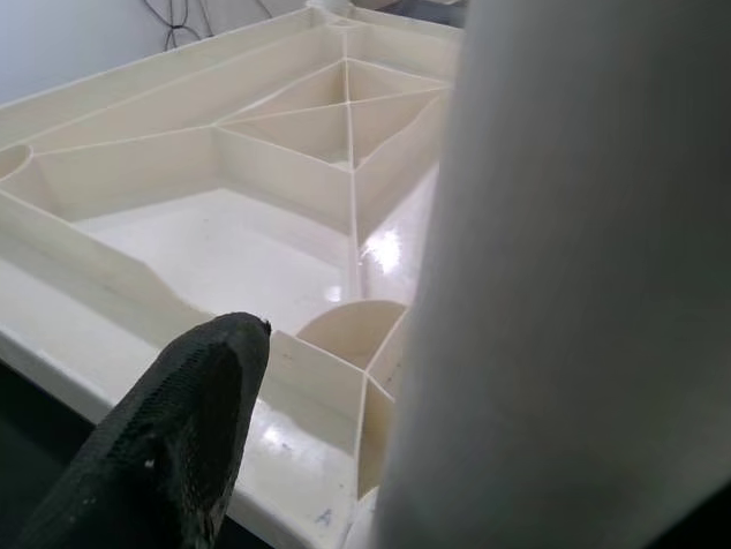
Say whether the point at [123, 400] is located less than 10 centimetres from the camera that shot this. yep
Camera-to-point at [633, 271] range? Round it. Write numbers in words. five centimetres
Say whether the point at [658, 237] is located less than 3.4 centimetres from the camera that shot this. nope
The point at [555, 151] is how far from the camera? Round it. Write numbers in words. five centimetres
